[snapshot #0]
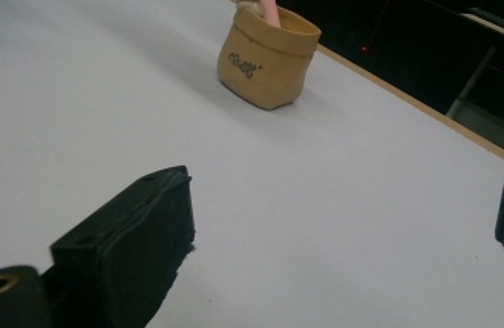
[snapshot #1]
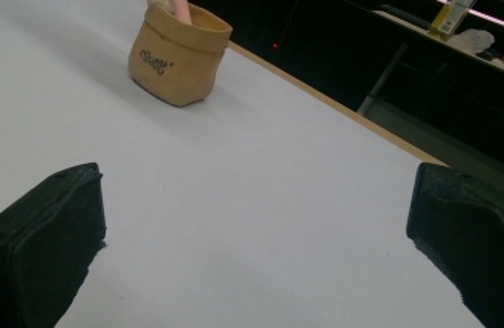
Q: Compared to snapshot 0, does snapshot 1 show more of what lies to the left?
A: No
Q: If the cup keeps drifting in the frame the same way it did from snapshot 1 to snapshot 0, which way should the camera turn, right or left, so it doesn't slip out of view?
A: Right
